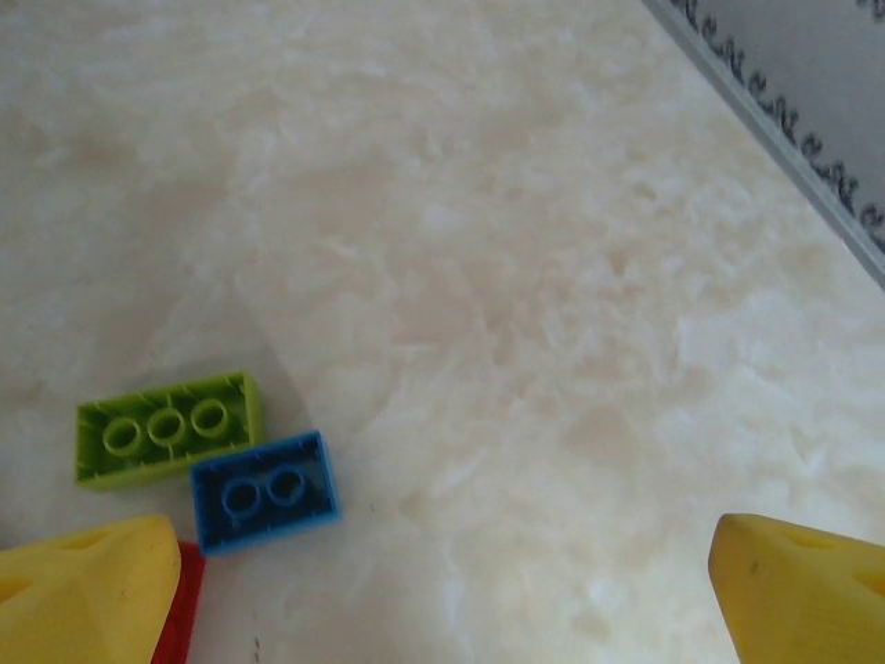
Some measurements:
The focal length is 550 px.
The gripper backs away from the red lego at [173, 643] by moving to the right.
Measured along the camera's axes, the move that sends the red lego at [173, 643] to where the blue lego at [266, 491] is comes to 2.6 cm to the right, 4.7 cm up and 1.7 cm forward.
